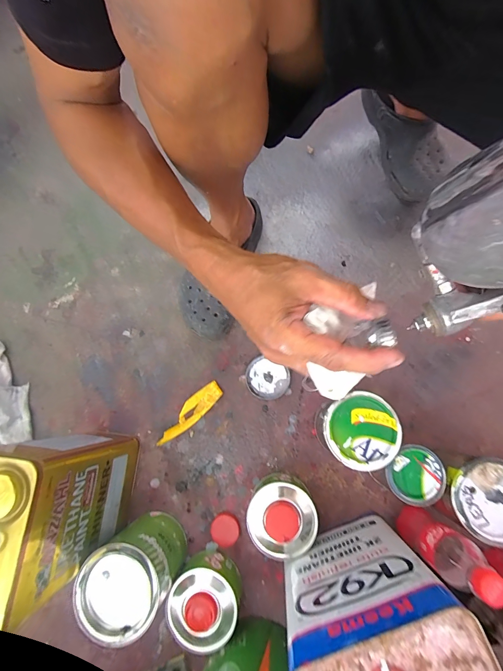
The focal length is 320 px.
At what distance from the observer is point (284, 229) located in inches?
24.49

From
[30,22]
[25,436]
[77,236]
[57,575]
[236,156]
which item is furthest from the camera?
[77,236]

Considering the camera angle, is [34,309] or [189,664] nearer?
[189,664]

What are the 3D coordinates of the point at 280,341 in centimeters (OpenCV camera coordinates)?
(2.2, 0.4, 23.7)

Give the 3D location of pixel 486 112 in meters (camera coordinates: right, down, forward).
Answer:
(0.310, -0.295, 0.420)

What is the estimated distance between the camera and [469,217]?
0.151 metres

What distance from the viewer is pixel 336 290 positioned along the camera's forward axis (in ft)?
0.808

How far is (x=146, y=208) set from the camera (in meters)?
0.292

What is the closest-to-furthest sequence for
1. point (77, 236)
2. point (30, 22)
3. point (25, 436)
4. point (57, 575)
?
point (30, 22)
point (57, 575)
point (25, 436)
point (77, 236)

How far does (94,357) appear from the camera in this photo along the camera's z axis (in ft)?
1.988

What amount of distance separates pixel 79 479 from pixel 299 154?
681 millimetres

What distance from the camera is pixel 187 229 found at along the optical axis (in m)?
0.275

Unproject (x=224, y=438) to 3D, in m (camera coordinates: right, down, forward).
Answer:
(-0.047, 0.179, 0.555)

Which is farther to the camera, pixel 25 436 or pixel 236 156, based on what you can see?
pixel 25 436

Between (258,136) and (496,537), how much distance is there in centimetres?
54.8

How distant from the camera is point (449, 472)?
432 millimetres

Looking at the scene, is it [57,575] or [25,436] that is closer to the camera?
[57,575]

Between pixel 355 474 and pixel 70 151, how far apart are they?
1.884ft

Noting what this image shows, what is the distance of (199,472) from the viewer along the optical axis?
1.796 ft

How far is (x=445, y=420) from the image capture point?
0.528 metres

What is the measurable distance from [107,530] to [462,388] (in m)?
0.612

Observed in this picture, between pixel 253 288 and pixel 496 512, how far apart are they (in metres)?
0.440

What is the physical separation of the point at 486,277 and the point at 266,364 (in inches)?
16.75
